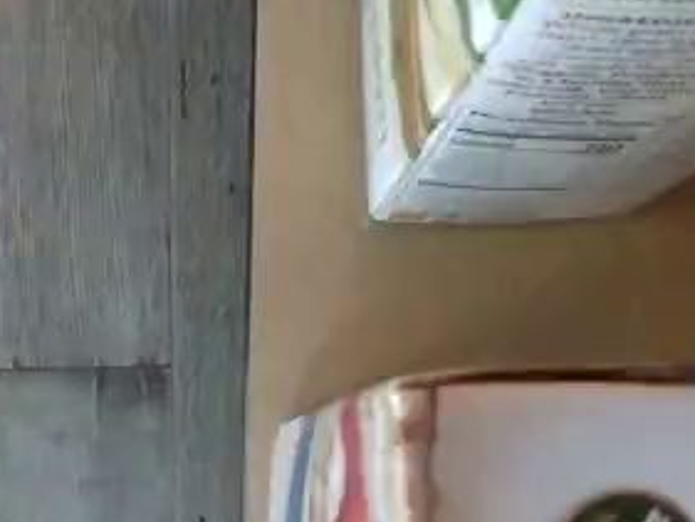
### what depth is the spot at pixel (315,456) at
About 24.6 cm

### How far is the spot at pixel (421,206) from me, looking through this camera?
About 34.4 cm

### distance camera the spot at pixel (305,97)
About 37.6 cm

